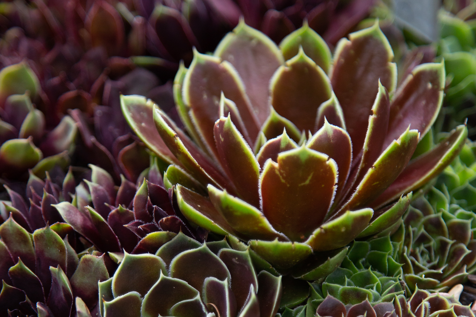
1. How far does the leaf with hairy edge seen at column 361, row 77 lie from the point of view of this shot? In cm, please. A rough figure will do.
19 cm
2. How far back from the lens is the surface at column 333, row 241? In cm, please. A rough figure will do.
16 cm
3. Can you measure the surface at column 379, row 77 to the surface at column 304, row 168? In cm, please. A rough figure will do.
5 cm
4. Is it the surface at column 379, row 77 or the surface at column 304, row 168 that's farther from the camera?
the surface at column 379, row 77
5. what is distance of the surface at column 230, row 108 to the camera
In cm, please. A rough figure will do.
18 cm
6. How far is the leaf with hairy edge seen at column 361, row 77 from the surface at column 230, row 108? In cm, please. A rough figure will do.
4 cm
